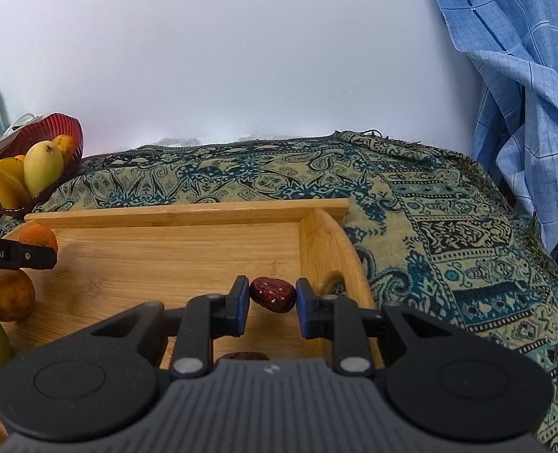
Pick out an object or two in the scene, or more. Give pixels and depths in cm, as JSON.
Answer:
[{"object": "red date", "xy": [271, 294], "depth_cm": 12.8}]

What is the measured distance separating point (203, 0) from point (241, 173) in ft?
1.150

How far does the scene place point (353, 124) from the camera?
0.527 meters

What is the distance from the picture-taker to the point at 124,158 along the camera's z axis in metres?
0.456

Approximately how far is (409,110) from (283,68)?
0.263 meters

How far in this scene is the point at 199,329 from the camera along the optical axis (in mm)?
74

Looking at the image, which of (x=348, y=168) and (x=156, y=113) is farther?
(x=156, y=113)

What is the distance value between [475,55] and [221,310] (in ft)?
1.608

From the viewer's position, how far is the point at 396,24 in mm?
398

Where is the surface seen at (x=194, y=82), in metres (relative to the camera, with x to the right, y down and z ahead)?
(-0.162, -0.276, 0.484)

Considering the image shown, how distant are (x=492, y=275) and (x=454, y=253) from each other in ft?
0.142

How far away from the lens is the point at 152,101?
1.657 feet

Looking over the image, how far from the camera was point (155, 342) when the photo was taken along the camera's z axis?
0.075m

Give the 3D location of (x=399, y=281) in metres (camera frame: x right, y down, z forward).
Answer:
(0.092, 0.043, 0.203)

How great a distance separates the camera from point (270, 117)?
526 millimetres

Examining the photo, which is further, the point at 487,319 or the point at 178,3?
the point at 178,3

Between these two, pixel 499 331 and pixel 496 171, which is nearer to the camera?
pixel 499 331

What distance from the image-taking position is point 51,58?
1.372ft
